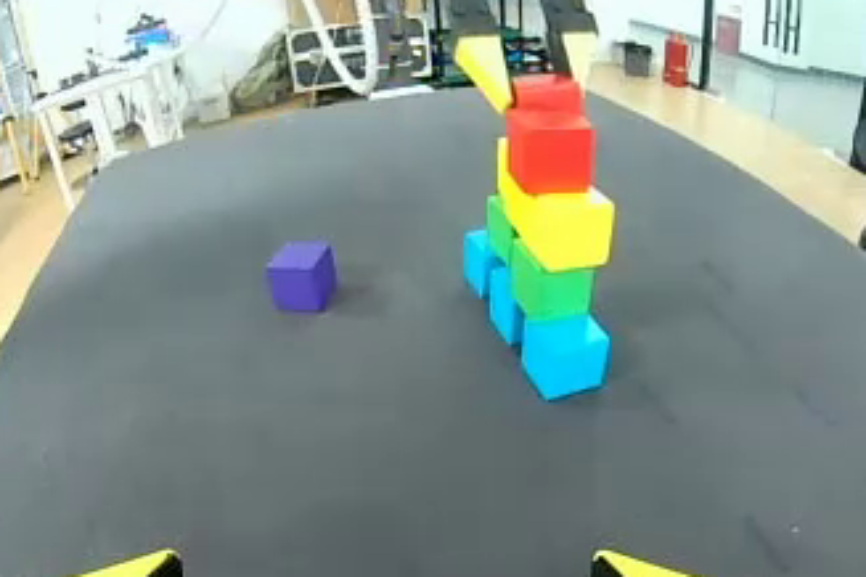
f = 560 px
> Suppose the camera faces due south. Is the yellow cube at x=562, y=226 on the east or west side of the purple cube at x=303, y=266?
west
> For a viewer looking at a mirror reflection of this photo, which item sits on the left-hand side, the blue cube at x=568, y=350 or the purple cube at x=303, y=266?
the blue cube
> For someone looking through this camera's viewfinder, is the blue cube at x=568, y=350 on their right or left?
right
